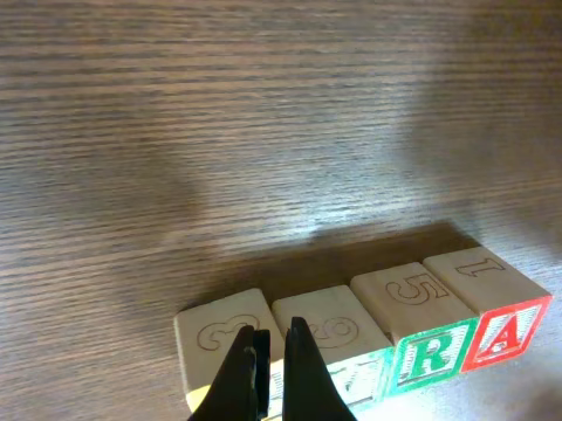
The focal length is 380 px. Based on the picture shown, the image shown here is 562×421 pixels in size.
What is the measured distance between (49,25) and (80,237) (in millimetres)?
51

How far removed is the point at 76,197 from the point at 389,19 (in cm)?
9.2

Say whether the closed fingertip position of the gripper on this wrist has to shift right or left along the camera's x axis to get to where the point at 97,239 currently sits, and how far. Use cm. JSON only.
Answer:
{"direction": "left", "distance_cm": 4.4}

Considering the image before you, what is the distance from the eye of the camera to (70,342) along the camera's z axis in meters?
0.113

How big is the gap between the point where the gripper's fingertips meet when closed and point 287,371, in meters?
0.025

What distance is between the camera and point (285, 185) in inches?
4.43

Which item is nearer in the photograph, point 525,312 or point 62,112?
point 62,112

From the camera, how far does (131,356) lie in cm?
12.4

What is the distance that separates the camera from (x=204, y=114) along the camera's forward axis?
0.095 m

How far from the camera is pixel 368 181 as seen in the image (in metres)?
0.122

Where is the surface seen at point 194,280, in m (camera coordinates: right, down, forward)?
(-0.027, 0.022, 0.118)

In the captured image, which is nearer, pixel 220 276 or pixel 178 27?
pixel 178 27

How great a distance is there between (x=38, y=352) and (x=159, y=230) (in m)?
0.055

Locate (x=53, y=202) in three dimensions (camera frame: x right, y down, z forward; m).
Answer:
(-0.057, -0.002, 0.092)

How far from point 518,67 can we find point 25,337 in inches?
6.70

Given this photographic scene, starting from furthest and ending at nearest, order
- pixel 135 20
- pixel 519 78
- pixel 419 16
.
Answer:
pixel 519 78
pixel 419 16
pixel 135 20

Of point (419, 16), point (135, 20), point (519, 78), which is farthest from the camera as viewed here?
point (519, 78)

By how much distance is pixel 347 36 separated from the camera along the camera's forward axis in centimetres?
9.8

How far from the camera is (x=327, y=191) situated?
11.9cm

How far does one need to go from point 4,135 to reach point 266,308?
0.273ft

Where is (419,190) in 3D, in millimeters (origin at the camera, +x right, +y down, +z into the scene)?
(47, -7, 132)

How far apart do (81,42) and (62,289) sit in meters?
0.066

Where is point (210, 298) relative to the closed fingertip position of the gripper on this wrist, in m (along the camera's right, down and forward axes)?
(-0.018, -0.005, 0.028)

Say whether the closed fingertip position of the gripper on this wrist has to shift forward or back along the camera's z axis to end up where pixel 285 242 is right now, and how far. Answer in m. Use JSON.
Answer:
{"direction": "forward", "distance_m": 0.027}

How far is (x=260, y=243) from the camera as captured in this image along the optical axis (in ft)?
0.392

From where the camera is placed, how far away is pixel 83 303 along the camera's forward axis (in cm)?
10.8

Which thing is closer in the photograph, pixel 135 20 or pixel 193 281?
pixel 135 20
